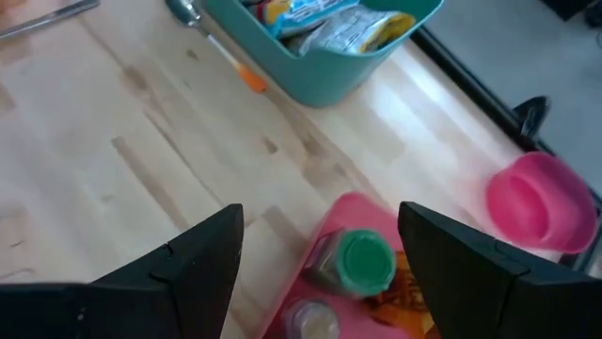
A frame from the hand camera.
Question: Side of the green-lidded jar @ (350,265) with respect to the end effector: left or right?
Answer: With respect to the fingers, the green-lidded jar @ (350,265) is located on the right.

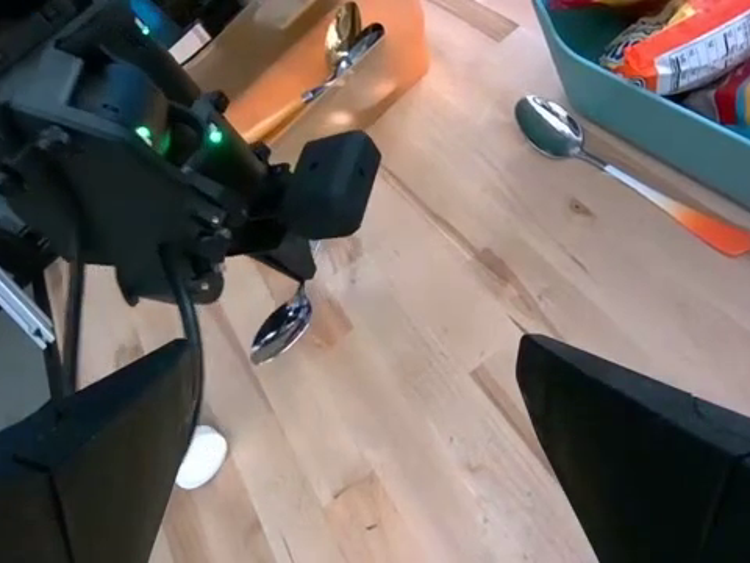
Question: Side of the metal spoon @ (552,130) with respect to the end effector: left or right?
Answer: With respect to the fingers, the metal spoon @ (552,130) is located on the right.

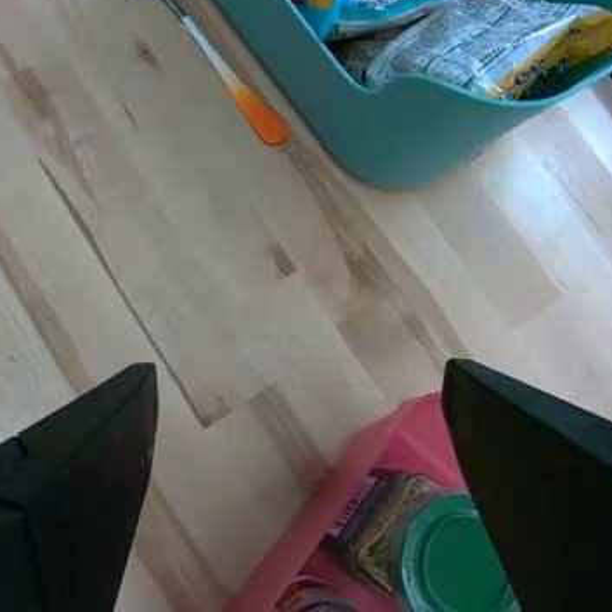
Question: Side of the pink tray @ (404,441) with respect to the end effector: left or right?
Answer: With respect to the fingers, the pink tray @ (404,441) is located on the right.

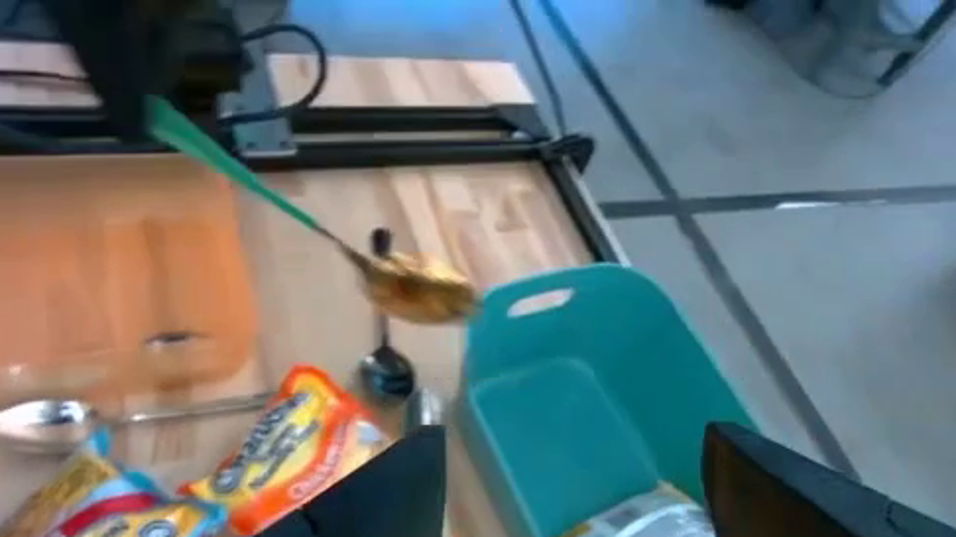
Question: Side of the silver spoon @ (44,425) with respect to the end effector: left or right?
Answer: With respect to the fingers, the silver spoon @ (44,425) is located on the left.

